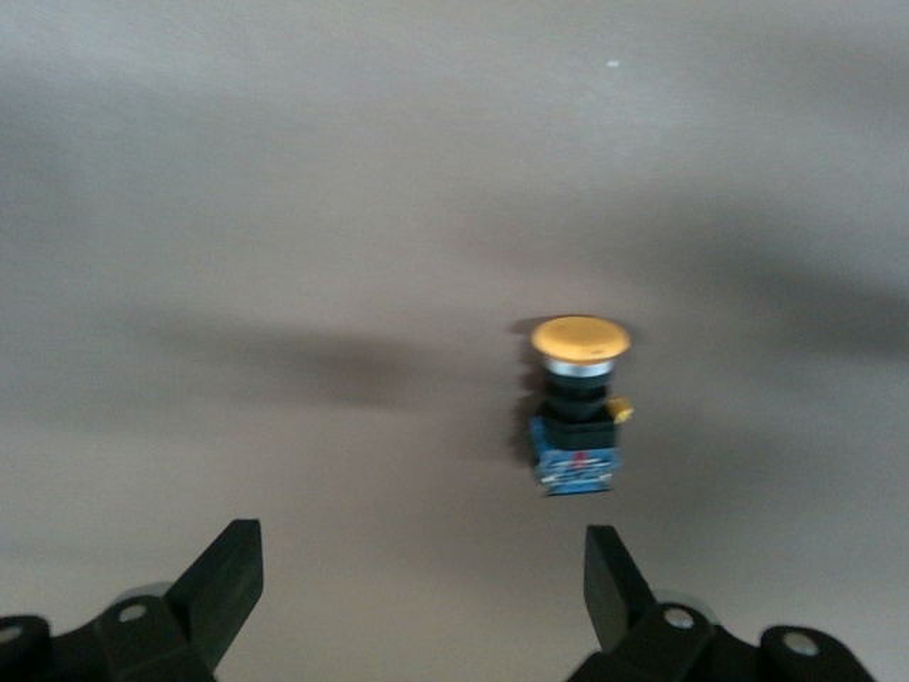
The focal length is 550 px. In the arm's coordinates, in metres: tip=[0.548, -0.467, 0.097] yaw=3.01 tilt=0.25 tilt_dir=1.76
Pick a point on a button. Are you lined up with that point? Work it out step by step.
Button: pixel (577, 404)
Where the gripper would land: (418, 406)
Error right in the picture ≈ 0.068 m
Error up in the picture ≈ 0.011 m
Picture right, in the arm's axes = (cos(yaw), sin(yaw)) = (cos(3.01), sin(3.01)) = (-0.991, 0.131)
Picture up, in the arm's axes = (-sin(yaw), cos(yaw)) = (-0.131, -0.991)
Move = error right × picture right + error up × picture up = 0.068 × (-0.991, 0.131) + 0.011 × (-0.131, -0.991) = (-0.069, -0.002) m
Goal = tip + move = (0.548, -0.467) + (-0.069, -0.002) = (0.479, -0.469) m
Distance to move = √((-0.069)² + (-0.002)²) = 0.069 m
Lined up (within 0.02 m)? 0.069 ≥ 0.02, so no
